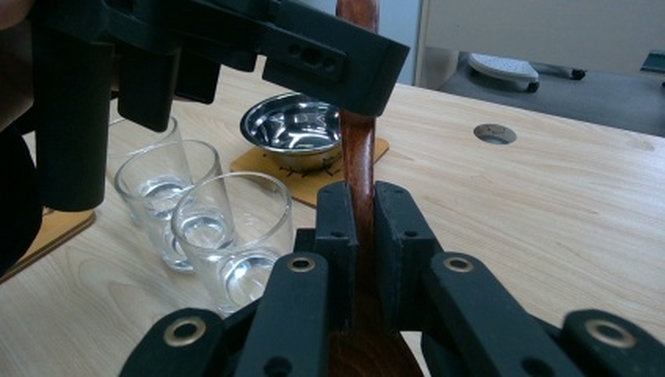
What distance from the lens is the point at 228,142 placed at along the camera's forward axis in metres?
0.434

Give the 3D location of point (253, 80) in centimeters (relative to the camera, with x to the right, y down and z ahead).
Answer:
(-13.5, -18.6, 59.0)

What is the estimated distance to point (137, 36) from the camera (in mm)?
81

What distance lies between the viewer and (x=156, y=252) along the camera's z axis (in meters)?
0.298

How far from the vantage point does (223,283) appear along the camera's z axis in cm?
20.9

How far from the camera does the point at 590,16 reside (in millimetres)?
1150

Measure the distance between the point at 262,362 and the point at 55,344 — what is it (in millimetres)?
280

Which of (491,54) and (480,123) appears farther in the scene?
(491,54)

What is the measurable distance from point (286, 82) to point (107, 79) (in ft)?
0.255

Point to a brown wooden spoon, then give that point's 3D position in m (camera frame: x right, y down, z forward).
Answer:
[359, 168], at (0.008, -0.005, 0.097)

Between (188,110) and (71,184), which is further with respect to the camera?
(188,110)

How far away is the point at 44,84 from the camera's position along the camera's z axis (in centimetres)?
12.3

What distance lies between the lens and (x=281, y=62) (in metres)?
0.103

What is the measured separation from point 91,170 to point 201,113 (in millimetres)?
380

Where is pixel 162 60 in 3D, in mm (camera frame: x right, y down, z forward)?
(-57, -43, 113)

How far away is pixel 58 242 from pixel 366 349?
339mm

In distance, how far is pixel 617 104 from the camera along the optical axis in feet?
5.467

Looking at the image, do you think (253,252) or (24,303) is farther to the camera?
(24,303)
